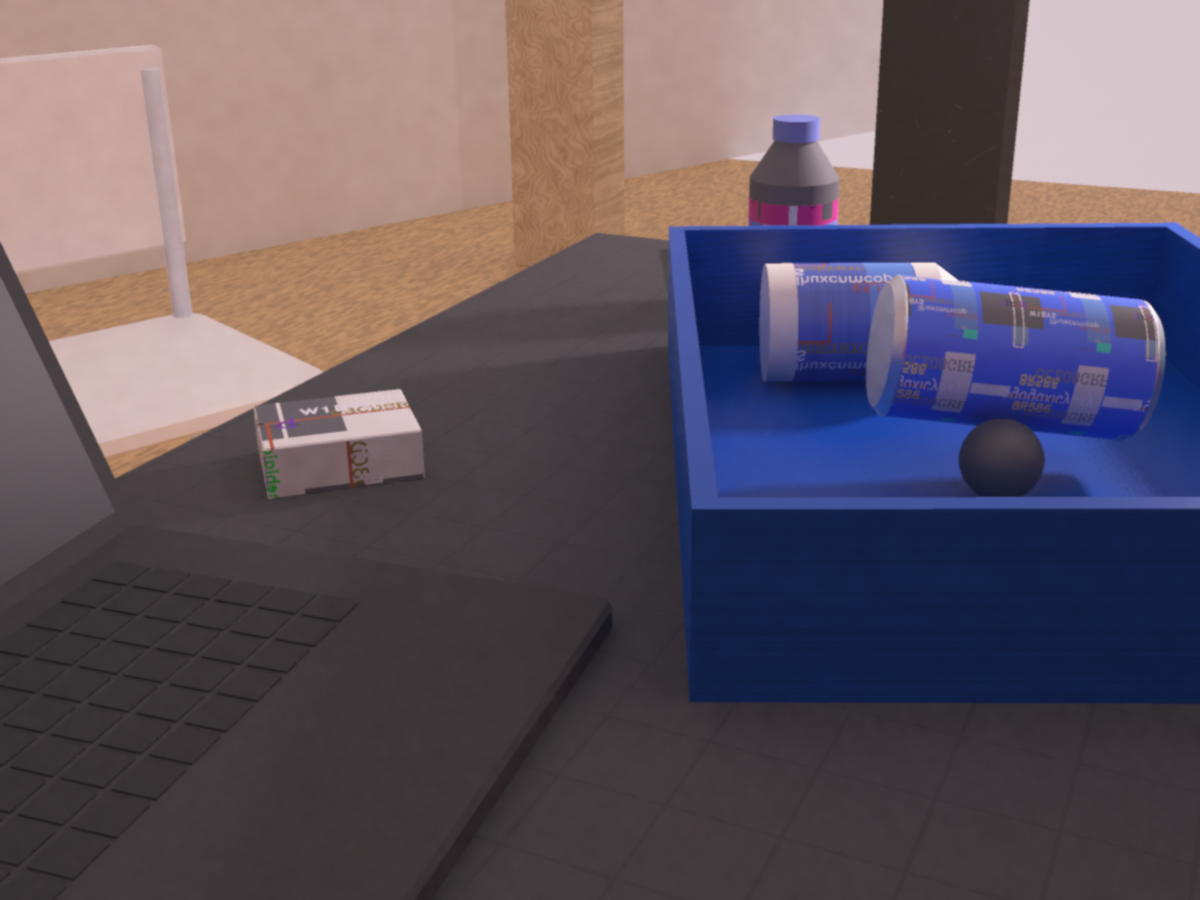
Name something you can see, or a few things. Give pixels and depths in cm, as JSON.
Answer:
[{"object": "box", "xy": [338, 443], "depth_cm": 65.2}]

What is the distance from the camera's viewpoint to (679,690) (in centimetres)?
49.5

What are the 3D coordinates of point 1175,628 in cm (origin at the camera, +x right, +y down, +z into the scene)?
(19.6, 6.1, 47.2)

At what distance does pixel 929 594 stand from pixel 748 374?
0.34 metres

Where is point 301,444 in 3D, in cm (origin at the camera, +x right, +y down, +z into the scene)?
(-13.9, -0.3, 64.7)

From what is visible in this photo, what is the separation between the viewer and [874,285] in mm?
748

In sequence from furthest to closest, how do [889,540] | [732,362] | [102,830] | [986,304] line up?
[732,362] > [986,304] > [889,540] > [102,830]

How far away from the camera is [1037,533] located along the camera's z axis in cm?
45.9

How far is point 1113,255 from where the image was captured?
819 millimetres

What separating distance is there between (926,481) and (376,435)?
26.1 cm

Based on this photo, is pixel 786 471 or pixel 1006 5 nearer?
pixel 786 471

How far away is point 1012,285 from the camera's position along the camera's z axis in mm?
827

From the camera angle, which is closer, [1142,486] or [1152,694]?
[1152,694]

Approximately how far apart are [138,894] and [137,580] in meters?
0.19

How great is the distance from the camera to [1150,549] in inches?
18.13

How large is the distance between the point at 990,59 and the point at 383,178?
9.094 ft

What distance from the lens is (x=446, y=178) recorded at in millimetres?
4713

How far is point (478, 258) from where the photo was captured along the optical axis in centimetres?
418.0
